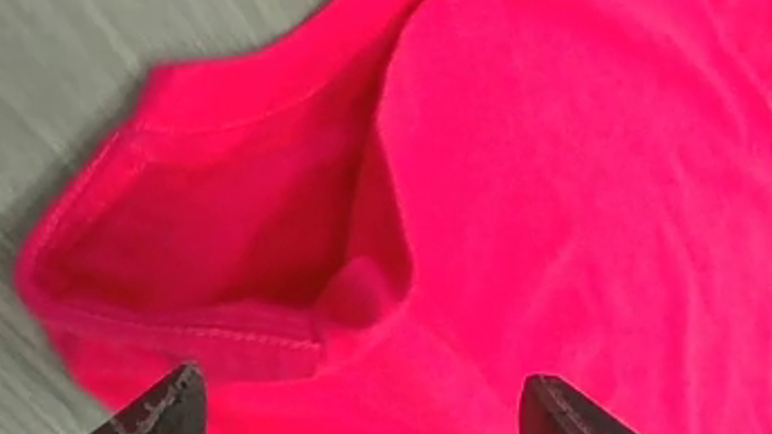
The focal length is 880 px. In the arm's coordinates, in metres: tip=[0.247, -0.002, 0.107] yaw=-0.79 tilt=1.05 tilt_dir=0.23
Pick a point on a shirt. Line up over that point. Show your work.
Shirt: at (567, 151)
Where the gripper would land: (119, 351)
Gap right in the picture ≈ 0.185 m
Gap up in the picture ≈ 0.064 m
Picture right, in the arm's axes = (cos(yaw), sin(yaw)) = (cos(-0.79), sin(-0.79)) = (0.704, -0.710)
Picture up, in the arm's axes = (-sin(yaw), cos(yaw)) = (0.710, 0.704)
Move = gap right × picture right + gap up × picture up = 0.185 × (0.704, -0.710) + 0.064 × (0.710, 0.704) = (0.176, -0.086) m
Target = tip + move = (0.247, -0.002) + (0.176, -0.086) = (0.423, -0.088) m
Length of the move = √(0.176² + (-0.086)²) = 0.196 m
Lined up before the move (within 0.02 m)? 0.196 ≥ 0.02, so no
